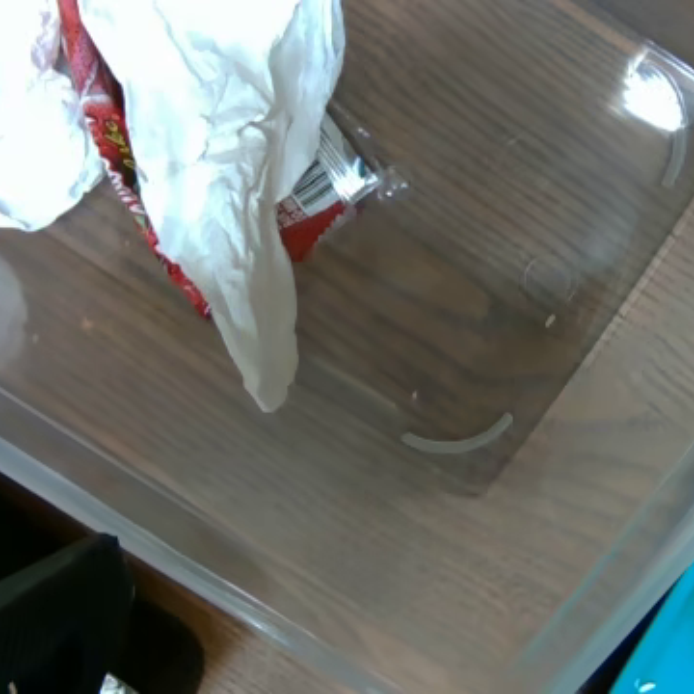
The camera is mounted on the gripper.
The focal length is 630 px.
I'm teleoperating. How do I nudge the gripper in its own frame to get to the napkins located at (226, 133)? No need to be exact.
left by 53 mm, up by 51 mm and forward by 101 mm

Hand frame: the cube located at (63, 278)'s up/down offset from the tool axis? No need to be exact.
not in frame

